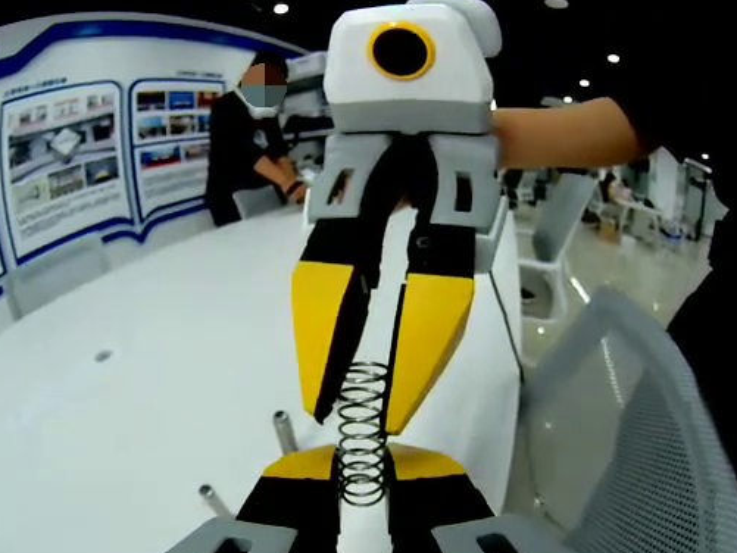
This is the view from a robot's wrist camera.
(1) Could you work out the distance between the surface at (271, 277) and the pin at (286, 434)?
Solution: 48.3 centimetres
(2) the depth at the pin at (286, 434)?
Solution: 23.7 centimetres
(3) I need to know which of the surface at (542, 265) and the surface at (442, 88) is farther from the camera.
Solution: the surface at (542, 265)
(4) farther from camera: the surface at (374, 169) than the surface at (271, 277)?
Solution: no
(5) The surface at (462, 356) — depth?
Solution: 39.6 centimetres
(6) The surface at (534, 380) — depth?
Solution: 31.9 centimetres
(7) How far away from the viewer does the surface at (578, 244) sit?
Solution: 341.1 centimetres
